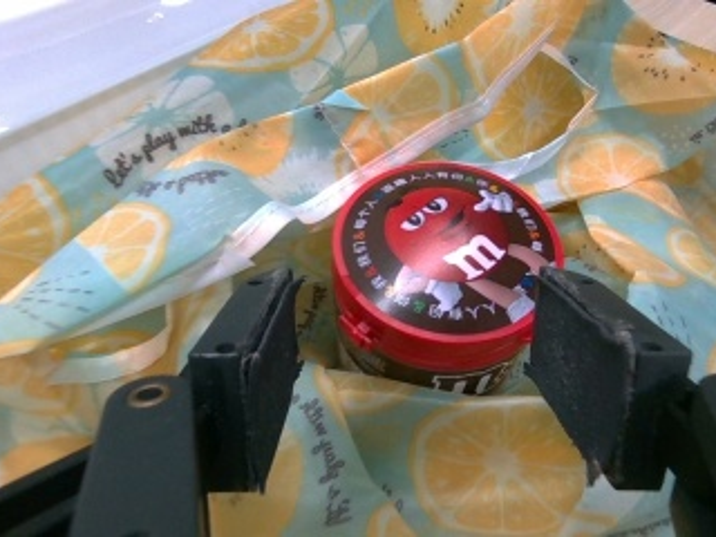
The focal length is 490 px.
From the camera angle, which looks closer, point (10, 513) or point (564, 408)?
point (10, 513)

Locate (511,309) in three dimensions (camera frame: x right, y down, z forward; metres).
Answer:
(0.038, 0.010, 0.120)

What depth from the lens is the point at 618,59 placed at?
185 millimetres

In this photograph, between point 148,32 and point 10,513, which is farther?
point 148,32

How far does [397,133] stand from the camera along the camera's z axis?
155 mm

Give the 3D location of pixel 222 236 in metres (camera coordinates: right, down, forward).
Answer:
(-0.032, -0.008, 0.117)

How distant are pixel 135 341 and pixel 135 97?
100 mm

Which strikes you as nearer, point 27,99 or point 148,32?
point 27,99

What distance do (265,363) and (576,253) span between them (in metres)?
0.129

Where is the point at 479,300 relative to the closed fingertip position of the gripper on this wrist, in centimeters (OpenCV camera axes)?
(1.7, 0.1, 0.8)

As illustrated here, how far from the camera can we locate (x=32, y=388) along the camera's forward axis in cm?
12.2

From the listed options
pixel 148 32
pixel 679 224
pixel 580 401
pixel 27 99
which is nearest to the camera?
pixel 580 401

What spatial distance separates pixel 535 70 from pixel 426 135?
0.063 m

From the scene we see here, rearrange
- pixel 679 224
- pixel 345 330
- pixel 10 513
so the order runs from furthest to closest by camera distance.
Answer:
pixel 679 224 > pixel 345 330 > pixel 10 513

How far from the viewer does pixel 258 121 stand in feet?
0.492

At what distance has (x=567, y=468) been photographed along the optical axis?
133mm

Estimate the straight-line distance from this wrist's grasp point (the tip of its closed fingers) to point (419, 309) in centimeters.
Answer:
0.8

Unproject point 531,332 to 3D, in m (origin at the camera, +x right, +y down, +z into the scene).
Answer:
(0.043, 0.016, 0.120)

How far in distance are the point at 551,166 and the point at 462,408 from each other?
101mm

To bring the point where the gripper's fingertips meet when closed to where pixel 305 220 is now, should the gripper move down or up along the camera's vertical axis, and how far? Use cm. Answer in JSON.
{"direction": "up", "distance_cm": 2.1}

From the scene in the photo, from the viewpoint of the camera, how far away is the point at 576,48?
191 millimetres

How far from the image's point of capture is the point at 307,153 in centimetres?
15.2

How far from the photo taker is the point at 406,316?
0.120 m

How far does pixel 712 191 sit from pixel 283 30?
19.1 cm

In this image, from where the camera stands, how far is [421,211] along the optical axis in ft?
0.452

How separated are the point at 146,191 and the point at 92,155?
2.4 cm

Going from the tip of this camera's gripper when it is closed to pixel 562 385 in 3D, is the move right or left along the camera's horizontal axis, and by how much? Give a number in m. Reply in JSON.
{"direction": "right", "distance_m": 0.024}
